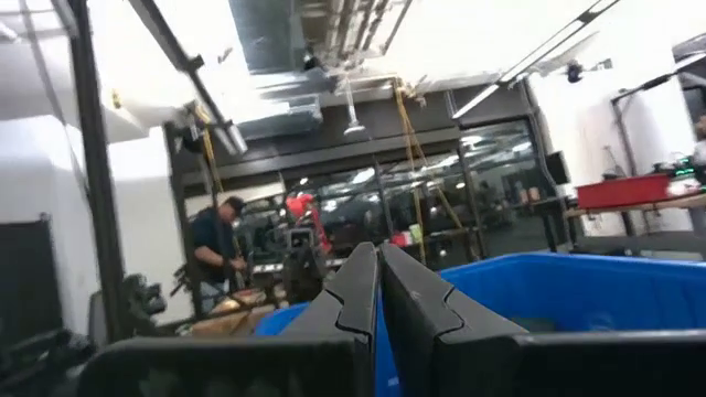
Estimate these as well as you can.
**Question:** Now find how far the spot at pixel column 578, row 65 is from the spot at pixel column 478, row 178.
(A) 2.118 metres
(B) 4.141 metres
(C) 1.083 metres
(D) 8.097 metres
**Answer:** A

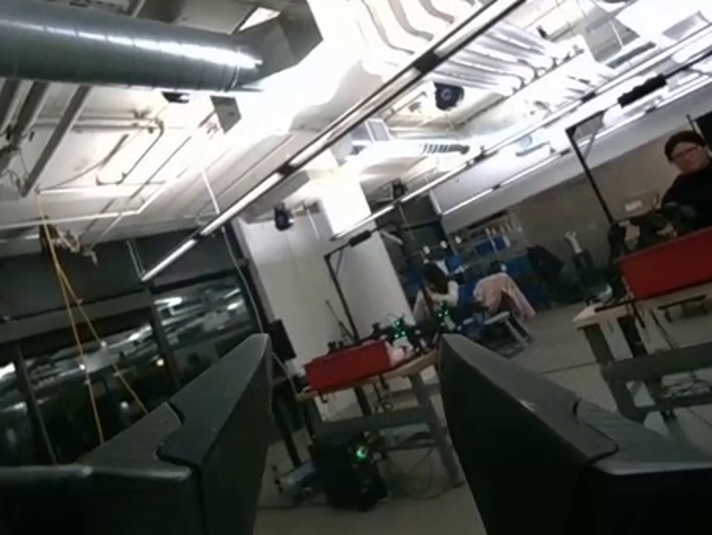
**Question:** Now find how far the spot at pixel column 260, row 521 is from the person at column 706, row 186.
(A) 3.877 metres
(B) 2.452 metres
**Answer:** A

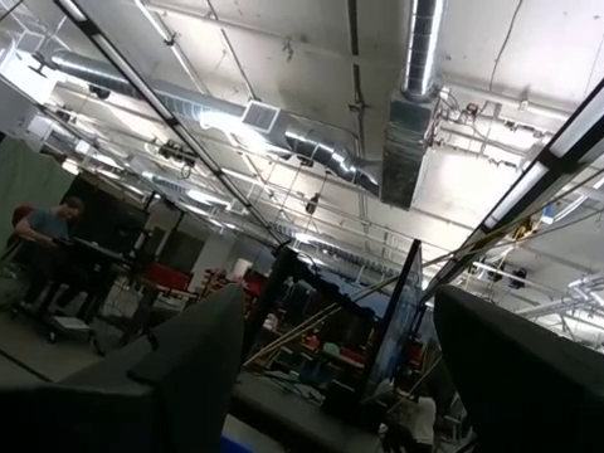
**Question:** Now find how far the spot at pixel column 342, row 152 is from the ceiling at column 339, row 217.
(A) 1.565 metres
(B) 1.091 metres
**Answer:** A

